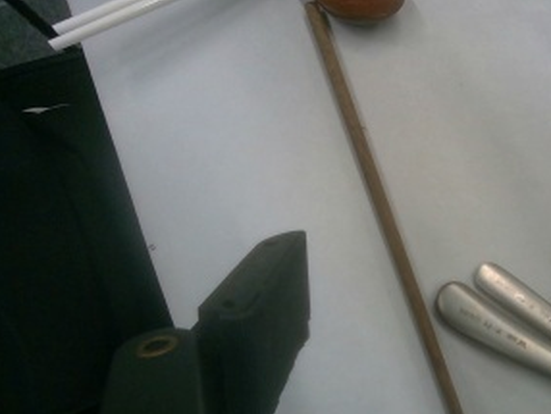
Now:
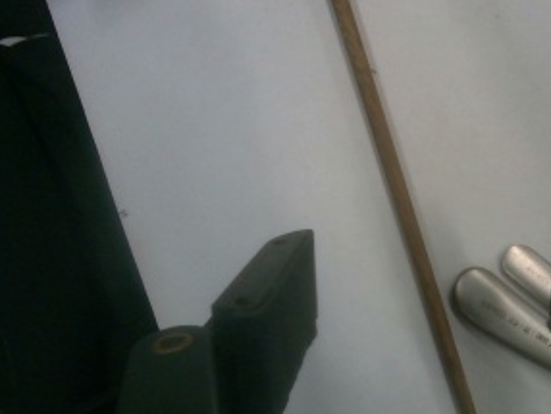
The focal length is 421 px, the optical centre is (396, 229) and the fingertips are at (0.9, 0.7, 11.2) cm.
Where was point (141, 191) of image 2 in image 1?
[167, 228]
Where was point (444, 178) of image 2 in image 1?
[424, 210]
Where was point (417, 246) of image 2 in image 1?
[404, 265]
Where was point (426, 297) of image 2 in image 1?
[413, 308]
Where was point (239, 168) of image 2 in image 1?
[251, 206]
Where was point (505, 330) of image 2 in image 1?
[481, 332]
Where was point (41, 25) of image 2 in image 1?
[62, 98]
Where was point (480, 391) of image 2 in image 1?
[463, 388]
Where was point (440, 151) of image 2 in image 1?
[420, 189]
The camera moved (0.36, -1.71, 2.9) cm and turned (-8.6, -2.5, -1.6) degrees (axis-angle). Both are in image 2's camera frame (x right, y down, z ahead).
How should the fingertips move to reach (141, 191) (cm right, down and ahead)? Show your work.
Match in image 1: (167, 228)
Lens distortion: small
Corrected for the turn = (167, 228) rotated by (8.6, 2.5, 1.6) degrees = (189, 159)
Disparity in x = 189 - 141 = 48 px
Pixels from centre = 189 - 396 = -207 px
Depth = (focal length · move right - pixels from centre · move ahead) / disparity = (421 · 0.36 - (-207) · 2.9) / 48 = (151.56 - (-600.3)) / 48 = 751.86 / 48 = 15.7 cm
Right of the camera = (x - centre x) · depth / focal length = (141 - 396) · 15.7 / 421 = -9.5 cm
Down from the camera = (y - centre y) · depth / focal length = (191 - 229) · 15.7 / 421 = -1.4 cm
From the fingertips = (right, down, depth) - fingertips = (-9.5, -1.4, 15.7) - (0.9, 0.7, 11.2) = (-10.4, -2.1, 4.5) cm
Between the fingers? no
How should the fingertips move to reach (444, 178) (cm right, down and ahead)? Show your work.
Match in image 1: (424, 210)
Lens distortion: small
Corrected for the turn = (424, 210) rotated by (8.6, 2.5, 1.6) degrees = (445, 147)
Disparity in y = 147 - 178 = -31 px
Pixels from centre = 147 - 229 = -82 px
Depth = (focal length · move down - pixels from centre · move ahead) / disparity = (421 · (-1.71) - (-82) · 2.9) / (-31) = (-719.91 - (-237.8)) / (-31) = -482.11 / (-31) = 15.6 cm
Right of the camera = (x - centre x) · depth / focal length = (444 - 396) · 15.6 / 421 = 1.8 cm
Down from the camera = (y - centre y) · depth / focal length = (178 - 229) · 15.6 / 421 = -1.9 cm
From the fingertips = (right, down, depth) - fingertips = (1.8, -1.9, 15.6) - (0.9, 0.7, 11.2) = (0.9, -2.6, 4.4) cm
Between the fingers? no
